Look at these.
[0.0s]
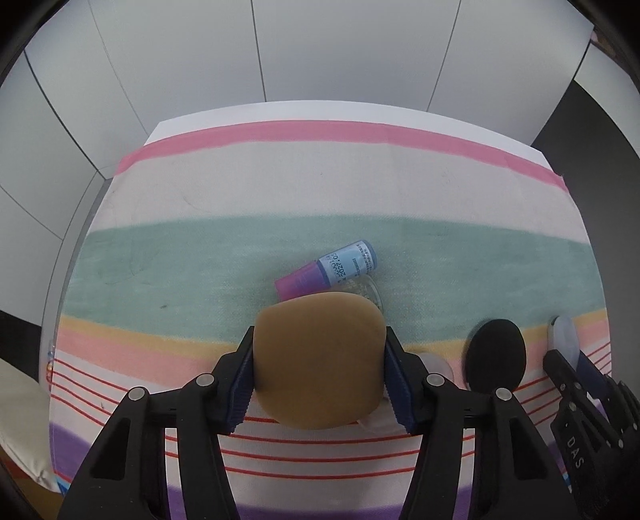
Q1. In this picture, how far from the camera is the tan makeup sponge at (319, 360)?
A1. 93 millimeters

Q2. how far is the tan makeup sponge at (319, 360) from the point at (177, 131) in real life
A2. 268 millimeters

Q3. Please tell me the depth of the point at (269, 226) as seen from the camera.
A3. 157 millimeters

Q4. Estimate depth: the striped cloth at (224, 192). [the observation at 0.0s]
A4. 169 millimeters

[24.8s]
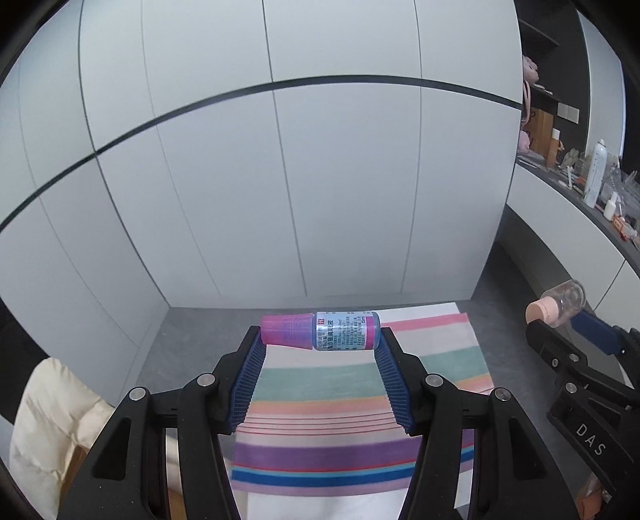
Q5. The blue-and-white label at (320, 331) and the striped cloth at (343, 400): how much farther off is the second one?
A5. 354 millimeters

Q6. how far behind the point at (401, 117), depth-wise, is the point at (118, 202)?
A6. 218 millimeters

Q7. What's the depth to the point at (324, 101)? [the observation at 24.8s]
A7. 627 millimeters

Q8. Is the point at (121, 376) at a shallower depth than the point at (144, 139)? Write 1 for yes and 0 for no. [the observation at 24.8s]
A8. 0

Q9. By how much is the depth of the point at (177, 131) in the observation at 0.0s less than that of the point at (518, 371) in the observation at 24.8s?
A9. 598 millimeters

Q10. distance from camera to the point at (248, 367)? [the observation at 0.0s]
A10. 91 millimeters

